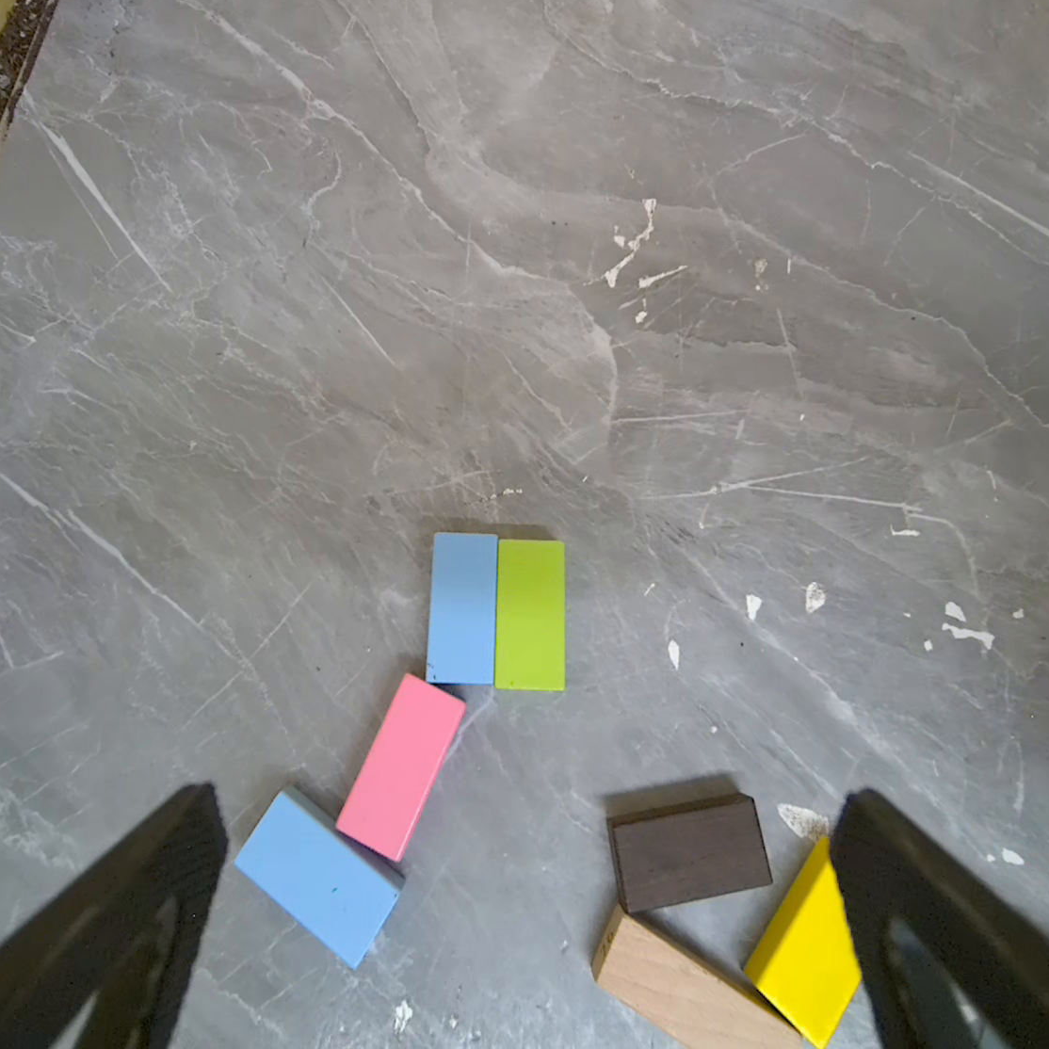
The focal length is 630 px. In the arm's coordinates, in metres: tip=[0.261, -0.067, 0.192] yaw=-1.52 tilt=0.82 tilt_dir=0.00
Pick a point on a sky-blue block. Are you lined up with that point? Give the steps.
Sky-blue block: at (462, 609)
Spot straight below the gripper: (495, 750)
Gap right in the picture ≈ -0.015 m
Gap up in the picture ≈ 0.054 m
Picture right, in the arm's axes = (cos(yaw), sin(yaw)) = (cos(-1.52), sin(-1.52)) = (0.051, -0.999)
Picture up, in the arm's axes = (-sin(yaw), cos(yaw)) = (0.999, 0.051)
Move = gap right × picture right + gap up × picture up = -0.015 × (0.051, -0.999) + 0.054 × (0.999, 0.051) = (0.053, 0.018) m
Goal = tip + move = (0.261, -0.067) + (0.053, 0.018) = (0.314, -0.049) m
Length of the move = √(0.053² + 0.018²) = 0.056 m
Lined up (within 0.02 m)? 0.056 ≥ 0.02, so no
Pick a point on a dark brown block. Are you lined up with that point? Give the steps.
Dark brown block: at (688, 849)
Spot straight below the gripper: (495, 750)
Gap right in the picture ≈ 0.076 m
Gap up in the picture ≈ -0.034 m
Picture right, in the arm's axes = (cos(yaw), sin(yaw)) = (cos(-1.52), sin(-1.52)) = (0.051, -0.999)
Picture up, in the arm's axes = (-sin(yaw), cos(yaw)) = (0.999, 0.051)
Move = gap right × picture right + gap up × picture up = 0.076 × (0.051, -0.999) + (-0.034) × (0.999, 0.051) = (-0.030, -0.078) m
Goal = tip + move = (0.261, -0.067) + (-0.030, -0.078) = (0.231, -0.145) m
Length of the move = √((-0.030)² + (-0.078)²) = 0.084 m
Lined up (within 0.02 m)? 0.084 ≥ 0.02, so no
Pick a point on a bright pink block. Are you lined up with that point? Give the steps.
Bright pink block: at (401, 765)
Spot straight below the gripper: (495, 750)
Gap right in the picture ≈ -0.038 m
Gap up in the picture ≈ -0.004 m
Picture right, in the arm's axes = (cos(yaw), sin(yaw)) = (cos(-1.52), sin(-1.52)) = (0.051, -0.999)
Picture up, in the arm's axes = (-sin(yaw), cos(yaw)) = (0.999, 0.051)
Move = gap right × picture right + gap up × picture up = -0.038 × (0.051, -0.999) + (-0.004) × (0.999, 0.051) = (-0.006, 0.038) m
Goal = tip + move = (0.261, -0.067) + (-0.006, 0.038) = (0.255, -0.029) m
Length of the move = √((-0.006)² + 0.038²) = 0.038 m
Lined up (within 0.02 m)? 0.038 ≥ 0.02, so no
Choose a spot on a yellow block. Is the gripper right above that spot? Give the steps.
Yellow block: at (806, 946)
Spot straight below the gripper: (495, 750)
Gap right in the picture ≈ 0.118 m
Gap up in the picture ≈ -0.065 m
Picture right, in the arm's axes = (cos(yaw), sin(yaw)) = (cos(-1.52), sin(-1.52)) = (0.051, -0.999)
Picture up, in the arm's axes = (-sin(yaw), cos(yaw)) = (0.999, 0.051)
Move = gap right × picture right + gap up × picture up = 0.118 × (0.051, -0.999) + (-0.065) × (0.999, 0.051) = (-0.059, -0.121) m
Goal = tip + move = (0.261, -0.067) + (-0.059, -0.121) = (0.202, -0.188) m
Length of the move = √((-0.059)² + (-0.121)²) = 0.135 m
Lined up (within 0.02 m)? 0.135 ≥ 0.02, so no
